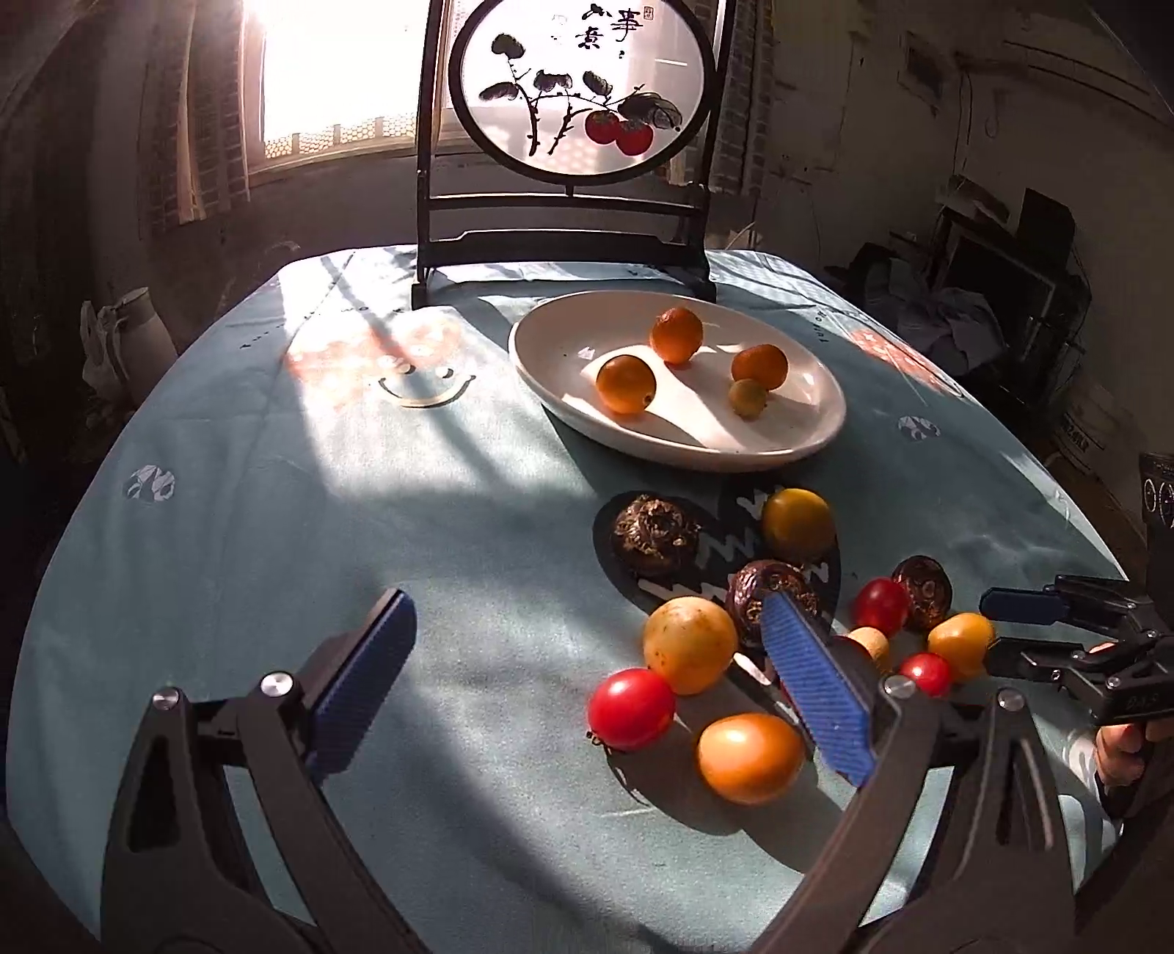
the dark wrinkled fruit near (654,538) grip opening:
4.0 centimetres
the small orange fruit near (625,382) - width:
3.7 centimetres
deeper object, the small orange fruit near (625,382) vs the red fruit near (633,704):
the small orange fruit
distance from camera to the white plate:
29.8 centimetres
